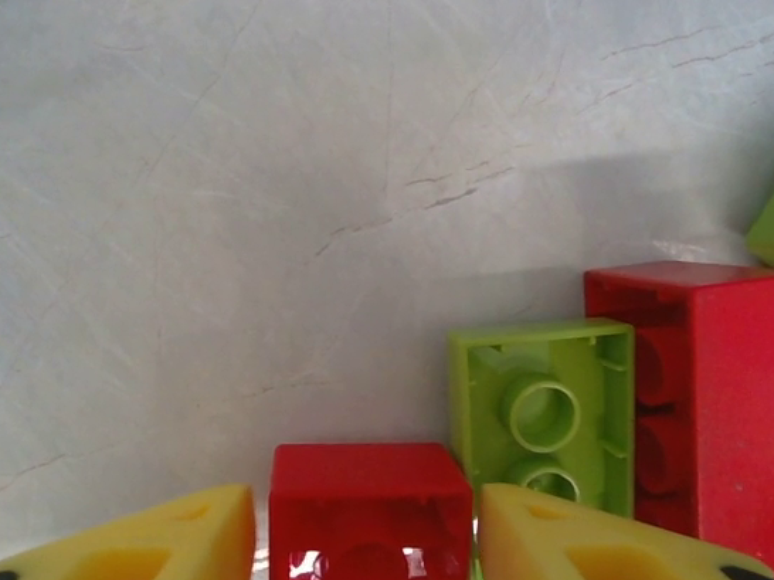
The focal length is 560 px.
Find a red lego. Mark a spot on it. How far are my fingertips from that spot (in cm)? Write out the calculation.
Where the fingertips would meet: at (366, 513), depth ≈ 9.3 cm
Red lego: at (367, 519), depth ≈ 8.7 cm
Forward = object depth - fingertip depth = 8.7 - 9.3 = -0.6 cm
Right of the fingertips ≈ 0.0 cm
Down from the fingertips ≈ -0.1 cm
Total distance = sqrt(forward^2 + right^2 + down^2) = sqrt((-0.6)^2 + 0.0^2 + (-0.1)^2) = 0.6 cm
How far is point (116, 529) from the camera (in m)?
0.07
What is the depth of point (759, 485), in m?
0.08
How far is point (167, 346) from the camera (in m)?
0.10
